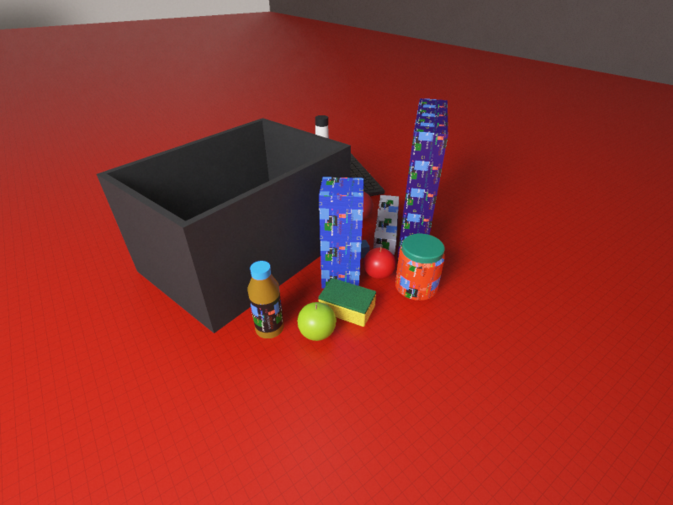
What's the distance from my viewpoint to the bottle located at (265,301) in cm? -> ~59.1 centimeters
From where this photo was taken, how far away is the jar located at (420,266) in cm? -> ~66.3 centimeters
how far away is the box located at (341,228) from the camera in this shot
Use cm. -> ~65.3 centimeters
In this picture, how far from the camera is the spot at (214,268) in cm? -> ~59.4 centimeters
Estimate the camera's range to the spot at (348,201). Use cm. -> ~62.0 centimeters
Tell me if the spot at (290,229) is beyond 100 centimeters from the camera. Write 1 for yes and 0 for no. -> 0
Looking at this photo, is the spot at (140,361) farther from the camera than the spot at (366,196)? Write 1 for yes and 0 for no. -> 0
